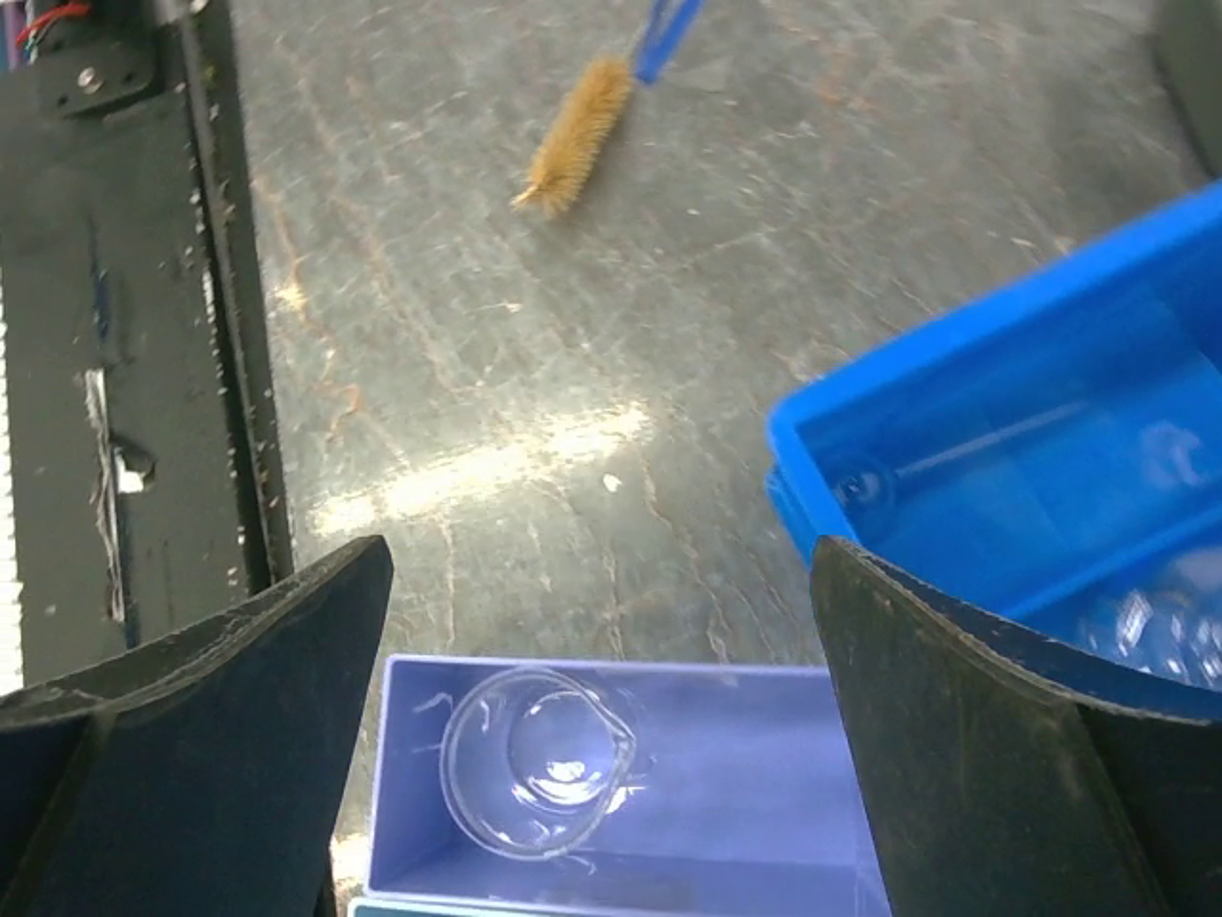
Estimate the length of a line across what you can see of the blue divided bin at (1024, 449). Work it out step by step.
True size ≈ 10.5 cm
Opposite edges: (977, 303), (1116, 588)
Apparent size = √((1116 - 977)² + (588 - 303)²) = 317 px
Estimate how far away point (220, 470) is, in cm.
35.3
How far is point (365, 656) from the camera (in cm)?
13.6
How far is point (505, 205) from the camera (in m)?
0.369
